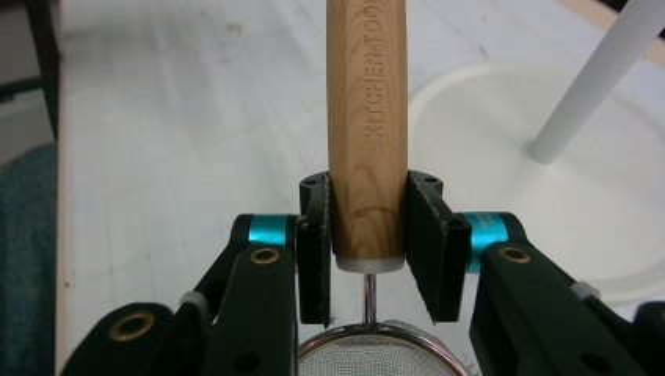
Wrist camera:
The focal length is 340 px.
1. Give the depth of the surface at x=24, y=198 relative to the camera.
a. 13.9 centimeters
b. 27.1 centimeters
b
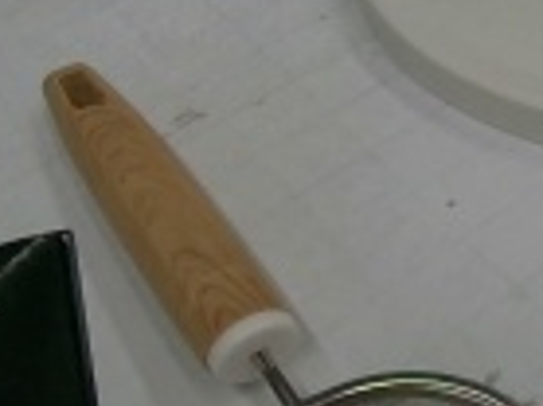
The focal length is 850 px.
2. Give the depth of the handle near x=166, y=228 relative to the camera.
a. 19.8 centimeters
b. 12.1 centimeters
a
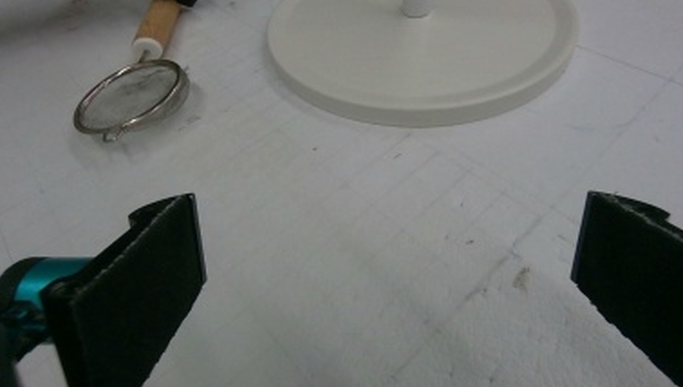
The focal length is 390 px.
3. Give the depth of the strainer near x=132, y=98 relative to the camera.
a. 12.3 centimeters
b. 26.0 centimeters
b
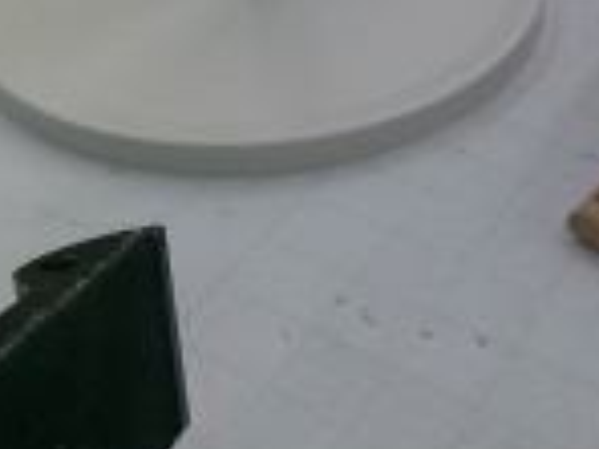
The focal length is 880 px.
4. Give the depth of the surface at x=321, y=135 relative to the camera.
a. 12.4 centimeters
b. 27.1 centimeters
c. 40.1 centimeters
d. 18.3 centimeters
b
